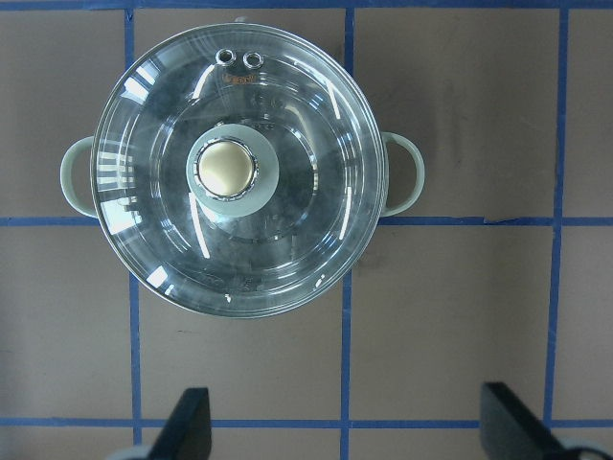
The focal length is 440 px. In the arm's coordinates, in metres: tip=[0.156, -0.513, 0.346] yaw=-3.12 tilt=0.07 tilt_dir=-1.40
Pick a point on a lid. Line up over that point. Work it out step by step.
Lid: pixel (298, 241)
Going straight down, the gripper lands at: (326, 293)
Gap right in the picture ~ -0.026 m
Gap up in the picture ~ 0.042 m
Picture right, in the arm's axes = (cos(yaw), sin(yaw)) = (cos(-3.12), sin(-3.12)) = (-1.000, -0.022)
Picture up, in the arm's axes = (-sin(yaw), cos(yaw)) = (0.022, -1.000)
Move = gap right * picture right + gap up * picture up = -0.026 * (-1.000, -0.022) + 0.042 * (0.022, -1.000) = (0.027, -0.041) m
New position = tip + move = (0.156, -0.513) + (0.027, -0.041) = (0.183, -0.554) m
Distance to move = sqrt(0.027**2 + (-0.041)**2) = 0.049 m
Lined up already (within 0.02 m)? 0.049 >= 0.02, so no
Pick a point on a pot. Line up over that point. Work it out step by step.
Pot: pixel (420, 172)
Going straight down, the gripper lands at: (326, 293)
Gap right in the picture ~ 0.078 m
Gap up in the picture ~ 0.099 m
Picture right, in the arm's axes = (cos(yaw), sin(yaw)) = (cos(-3.12), sin(-3.12)) = (-1.000, -0.022)
Picture up, in the arm's axes = (-sin(yaw), cos(yaw)) = (0.022, -1.000)
Move = gap right * picture right + gap up * picture up = 0.078 * (-1.000, -0.022) + 0.099 * (0.022, -1.000) = (-0.076, -0.101) m
New position = tip + move = (0.156, -0.513) + (-0.076, -0.101) = (0.080, -0.614) m
Distance to move = sqrt((-0.076)**2 + (-0.101)**2) = 0.126 m
Lined up already (within 0.02 m)? 0.126 >= 0.02, so no
